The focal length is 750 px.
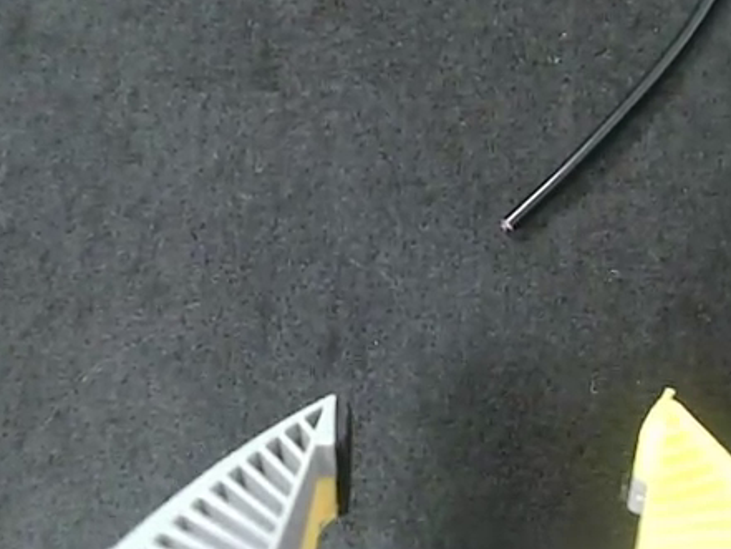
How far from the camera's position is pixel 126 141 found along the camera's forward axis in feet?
0.594

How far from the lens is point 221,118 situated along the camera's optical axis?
7.05 inches

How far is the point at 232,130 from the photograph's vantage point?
0.584ft

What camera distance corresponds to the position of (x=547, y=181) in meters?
0.164

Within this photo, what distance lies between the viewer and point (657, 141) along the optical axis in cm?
16.5

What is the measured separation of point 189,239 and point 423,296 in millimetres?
55

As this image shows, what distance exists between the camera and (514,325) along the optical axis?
0.524 feet

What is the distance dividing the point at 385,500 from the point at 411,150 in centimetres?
7.7

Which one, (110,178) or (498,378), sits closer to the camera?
(498,378)

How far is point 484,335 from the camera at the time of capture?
0.160m

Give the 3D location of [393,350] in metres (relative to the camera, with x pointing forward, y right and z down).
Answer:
(0.162, 0.006, 0.016)

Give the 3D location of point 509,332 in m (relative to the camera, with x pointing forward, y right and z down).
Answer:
(0.160, 0.031, 0.012)

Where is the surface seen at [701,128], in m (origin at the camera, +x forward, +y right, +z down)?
(0.164, 0.073, -0.032)

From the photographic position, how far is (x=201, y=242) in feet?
0.567

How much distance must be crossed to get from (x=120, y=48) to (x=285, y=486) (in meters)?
0.126

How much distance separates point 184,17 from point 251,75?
0.023 meters

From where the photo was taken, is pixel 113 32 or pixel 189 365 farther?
pixel 113 32

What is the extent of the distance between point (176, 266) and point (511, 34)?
93 millimetres

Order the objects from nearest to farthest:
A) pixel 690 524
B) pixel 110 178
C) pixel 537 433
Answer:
pixel 690 524 < pixel 537 433 < pixel 110 178

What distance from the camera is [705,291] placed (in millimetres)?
156

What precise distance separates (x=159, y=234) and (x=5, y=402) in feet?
0.166

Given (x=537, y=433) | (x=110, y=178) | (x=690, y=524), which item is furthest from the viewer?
(x=110, y=178)
